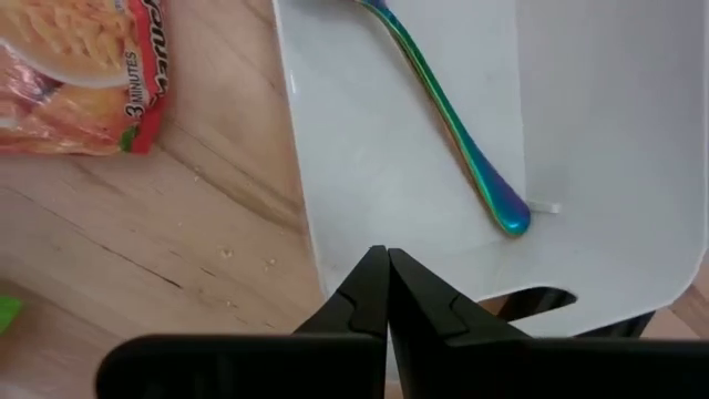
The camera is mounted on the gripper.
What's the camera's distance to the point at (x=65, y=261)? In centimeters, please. 14.7 cm
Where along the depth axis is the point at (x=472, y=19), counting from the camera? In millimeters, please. 180 mm
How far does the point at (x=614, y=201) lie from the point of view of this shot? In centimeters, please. 15.4 cm
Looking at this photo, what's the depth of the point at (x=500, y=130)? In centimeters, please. 18.8 cm
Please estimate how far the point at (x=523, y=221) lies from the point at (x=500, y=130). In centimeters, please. 4.9 cm
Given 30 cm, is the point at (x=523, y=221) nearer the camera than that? Yes
